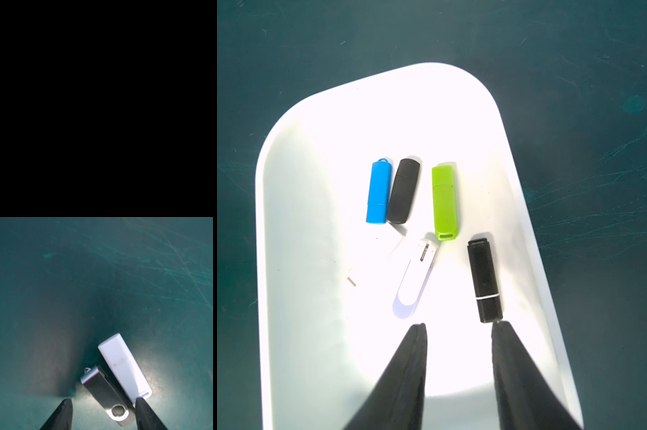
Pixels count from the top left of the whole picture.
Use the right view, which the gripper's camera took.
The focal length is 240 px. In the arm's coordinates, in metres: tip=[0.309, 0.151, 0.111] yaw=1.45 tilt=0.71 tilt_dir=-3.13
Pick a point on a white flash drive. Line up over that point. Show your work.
White flash drive: at (375, 256)
Spot straight below the gripper: (469, 307)
Offset right in the picture ≈ -0.081 m
Offset up in the picture ≈ 0.037 m
Picture right, in the arm's axes = (cos(yaw), sin(yaw)) = (cos(1.45), sin(1.45)) = (0.121, 0.993)
Picture up, in the arm's axes = (-sin(yaw), cos(yaw)) = (-0.993, 0.121)
Move = offset right · picture right + offset up · picture up = -0.081 · (0.121, 0.993) + 0.037 · (-0.993, 0.121) = (-0.047, -0.076) m
New position = tip + move = (0.309, 0.151) + (-0.047, -0.076) = (0.262, 0.075) m
Distance to move = √((-0.047)² + (-0.076)²) = 0.089 m
Already lined up (within 0.02 m)? 0.089 ≥ 0.02, so no
